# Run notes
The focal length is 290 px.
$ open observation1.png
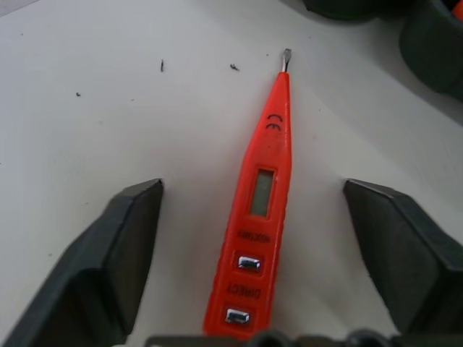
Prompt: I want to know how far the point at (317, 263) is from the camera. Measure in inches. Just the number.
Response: 3.6

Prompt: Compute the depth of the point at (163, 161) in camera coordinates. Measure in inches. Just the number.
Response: 4.0

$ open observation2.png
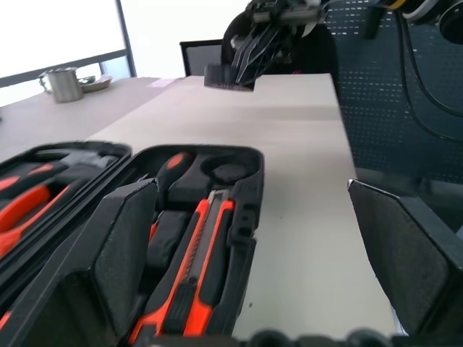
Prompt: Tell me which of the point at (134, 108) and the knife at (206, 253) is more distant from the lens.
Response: point at (134, 108)

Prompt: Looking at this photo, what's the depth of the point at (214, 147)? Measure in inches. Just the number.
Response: 11.8

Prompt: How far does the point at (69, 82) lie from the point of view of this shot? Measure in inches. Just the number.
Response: 25.8

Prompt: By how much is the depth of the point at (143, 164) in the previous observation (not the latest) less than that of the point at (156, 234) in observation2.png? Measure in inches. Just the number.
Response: 4.0

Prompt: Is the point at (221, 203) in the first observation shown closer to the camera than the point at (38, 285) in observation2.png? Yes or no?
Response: No.

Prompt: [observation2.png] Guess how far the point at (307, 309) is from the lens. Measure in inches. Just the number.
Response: 6.4

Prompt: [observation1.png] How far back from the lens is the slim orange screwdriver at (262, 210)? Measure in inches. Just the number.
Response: 3.5

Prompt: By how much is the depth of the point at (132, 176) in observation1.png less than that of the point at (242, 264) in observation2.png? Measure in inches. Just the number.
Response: 2.9

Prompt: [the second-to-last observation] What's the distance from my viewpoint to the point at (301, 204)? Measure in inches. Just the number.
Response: 3.8

